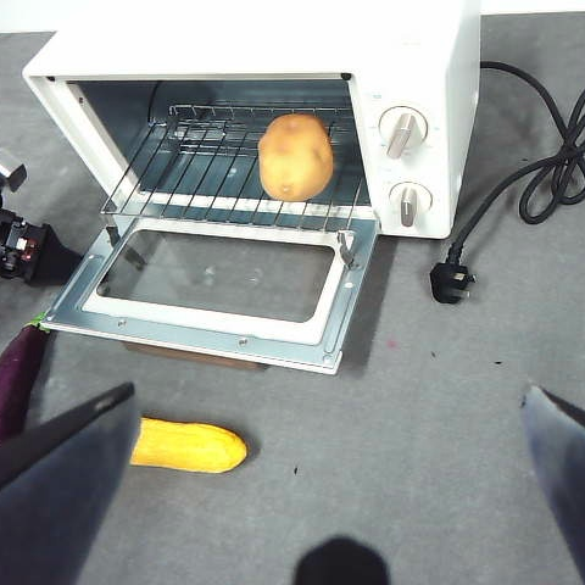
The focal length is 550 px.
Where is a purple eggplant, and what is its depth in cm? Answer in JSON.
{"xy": [6, 391], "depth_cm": 48.6}
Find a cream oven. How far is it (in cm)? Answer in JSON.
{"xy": [421, 48], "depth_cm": 37.9}
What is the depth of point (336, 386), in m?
0.469
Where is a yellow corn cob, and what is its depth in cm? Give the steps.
Position in the image: (185, 445)
Edges: (187, 471), (193, 423)
Size in the image = √((193 - 187)² + (471 - 423)²) = 48 px
True size ≈ 3.6 cm
Distance = focal length · true size / size in the image = 550 · 3.6 / 48 = 41.2 cm
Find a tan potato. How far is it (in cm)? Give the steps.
Position in the image: (295, 157)
Edges: (296, 112), (296, 201)
Size in the image = 201 - 112 = 89 px
True size ≈ 7.5 cm
Distance = focal length · true size / size in the image = 550 · 7.5 / 89 = 46.3 cm
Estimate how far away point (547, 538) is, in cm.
37.3
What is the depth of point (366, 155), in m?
0.446
